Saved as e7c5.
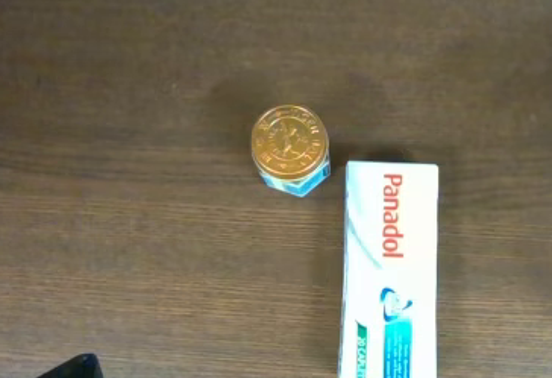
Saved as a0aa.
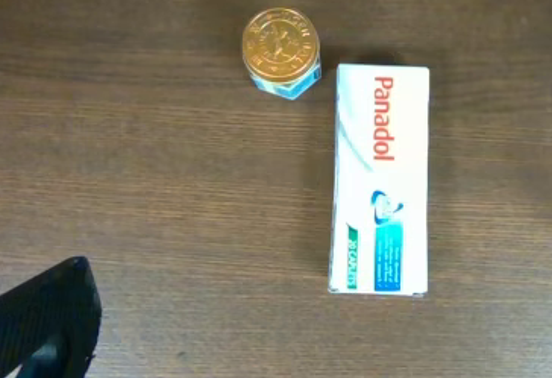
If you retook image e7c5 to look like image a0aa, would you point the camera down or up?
Down.
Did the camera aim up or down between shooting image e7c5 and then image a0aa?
Down.
